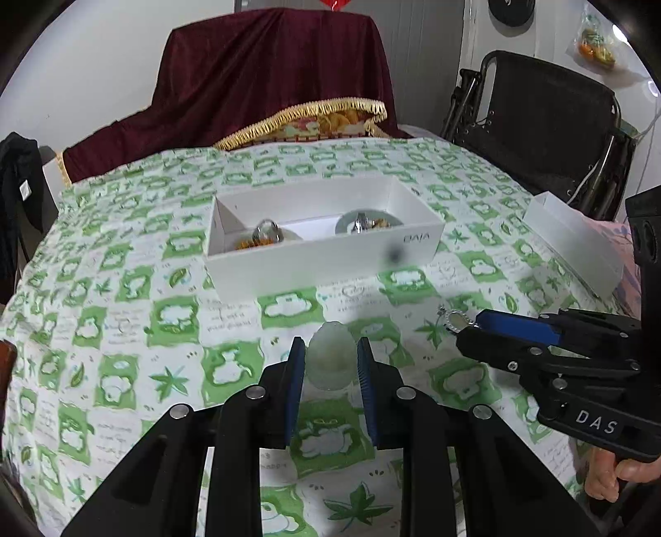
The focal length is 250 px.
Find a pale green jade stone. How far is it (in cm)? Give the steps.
Location: (330, 355)
Edge pixels: (331, 321), (331, 390)
Apparent span = 390 - 321 = 69 px
Physical span ≈ 3.6 cm
Depth = focal length * physical span / apparent span = 250 * 3.6 / 69 = 13.0 cm
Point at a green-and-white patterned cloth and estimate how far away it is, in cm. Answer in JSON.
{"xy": [124, 314], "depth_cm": 16.0}
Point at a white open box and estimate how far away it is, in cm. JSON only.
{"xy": [326, 264], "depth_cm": 18.4}
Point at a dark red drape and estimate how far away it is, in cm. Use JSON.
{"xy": [269, 74], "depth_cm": 34.3}
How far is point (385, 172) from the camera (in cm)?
35.5
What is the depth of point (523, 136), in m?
0.499
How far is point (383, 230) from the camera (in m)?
0.178
